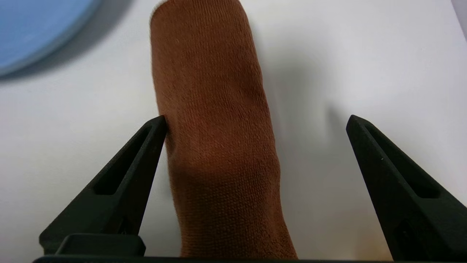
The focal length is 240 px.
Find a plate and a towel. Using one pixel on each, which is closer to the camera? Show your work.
Plate: pixel (33, 25), depth ~ 15.3 cm
Towel: pixel (215, 128), depth ~ 11.4 cm
Depths: 11.4 < 15.3
Closer: towel
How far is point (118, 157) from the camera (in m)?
0.09
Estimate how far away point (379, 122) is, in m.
0.20
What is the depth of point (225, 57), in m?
0.12
